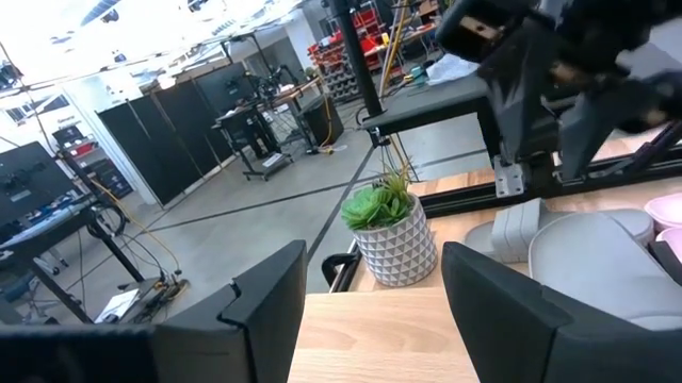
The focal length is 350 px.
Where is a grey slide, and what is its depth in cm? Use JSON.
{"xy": [501, 238], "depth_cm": 54.4}
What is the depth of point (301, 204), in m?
3.286
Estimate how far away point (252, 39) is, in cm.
497.7
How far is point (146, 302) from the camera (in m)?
2.707
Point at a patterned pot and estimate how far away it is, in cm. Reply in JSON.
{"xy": [396, 246], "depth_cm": 56.3}
